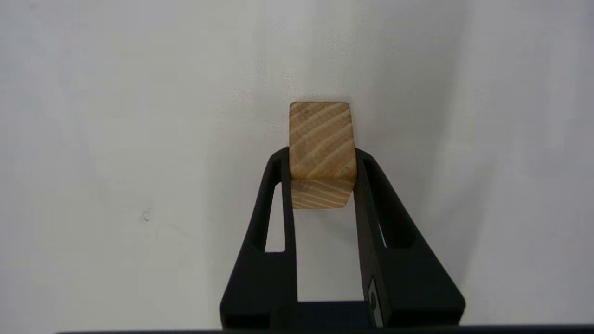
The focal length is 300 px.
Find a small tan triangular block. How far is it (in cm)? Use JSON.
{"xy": [323, 138], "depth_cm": 11.6}
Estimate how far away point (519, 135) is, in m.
0.131
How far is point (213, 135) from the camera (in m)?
0.148
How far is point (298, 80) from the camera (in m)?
0.135
